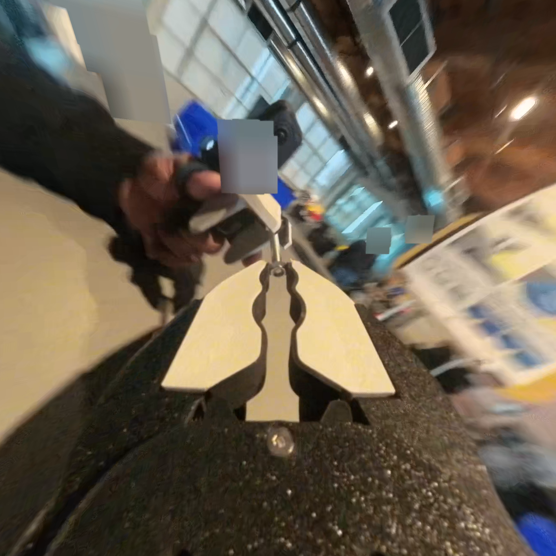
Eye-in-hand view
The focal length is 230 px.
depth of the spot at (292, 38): 398.0 cm
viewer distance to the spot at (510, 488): 152.8 cm
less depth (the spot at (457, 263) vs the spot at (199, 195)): the spot at (199, 195)
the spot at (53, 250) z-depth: 17.3 cm
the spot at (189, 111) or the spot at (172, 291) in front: the spot at (172, 291)
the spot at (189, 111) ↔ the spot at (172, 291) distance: 55.2 cm
